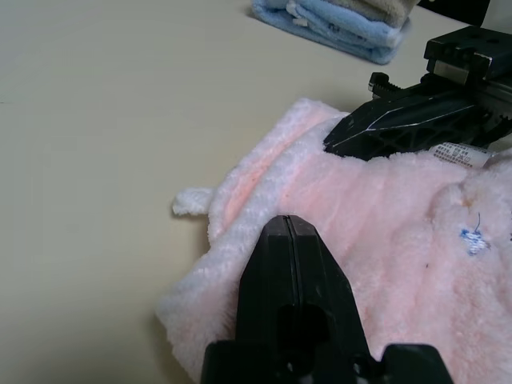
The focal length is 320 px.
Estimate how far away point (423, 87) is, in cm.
18.1
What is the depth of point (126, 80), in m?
0.228
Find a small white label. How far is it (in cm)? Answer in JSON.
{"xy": [454, 151], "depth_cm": 16.8}
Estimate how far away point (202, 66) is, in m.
0.265
